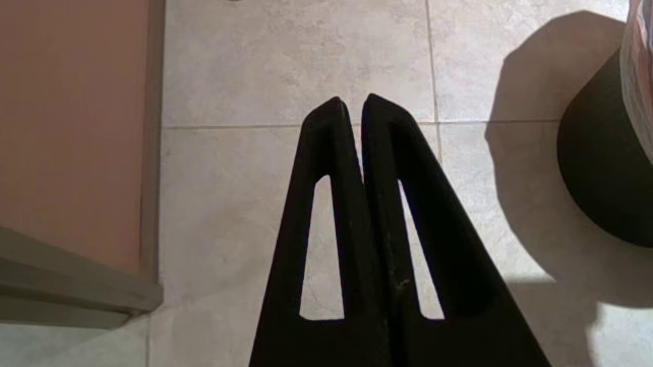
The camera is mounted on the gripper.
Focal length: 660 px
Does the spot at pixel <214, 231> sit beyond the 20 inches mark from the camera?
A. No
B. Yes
B.
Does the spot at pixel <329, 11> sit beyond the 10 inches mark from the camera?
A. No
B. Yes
B.
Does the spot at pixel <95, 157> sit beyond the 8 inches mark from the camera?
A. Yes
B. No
A.
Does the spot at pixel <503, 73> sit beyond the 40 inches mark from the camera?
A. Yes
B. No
B.
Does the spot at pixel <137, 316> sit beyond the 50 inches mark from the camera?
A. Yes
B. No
B.
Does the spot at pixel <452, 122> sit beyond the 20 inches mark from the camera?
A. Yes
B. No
A.
